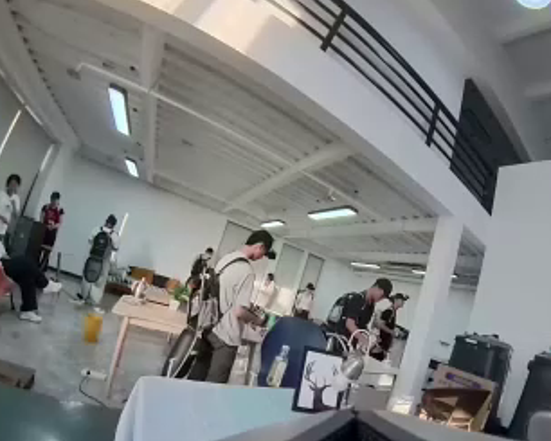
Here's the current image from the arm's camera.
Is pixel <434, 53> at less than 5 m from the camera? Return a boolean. True
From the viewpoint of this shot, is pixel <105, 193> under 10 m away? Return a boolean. True
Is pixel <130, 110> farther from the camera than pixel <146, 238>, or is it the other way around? Pixel <146, 238>.
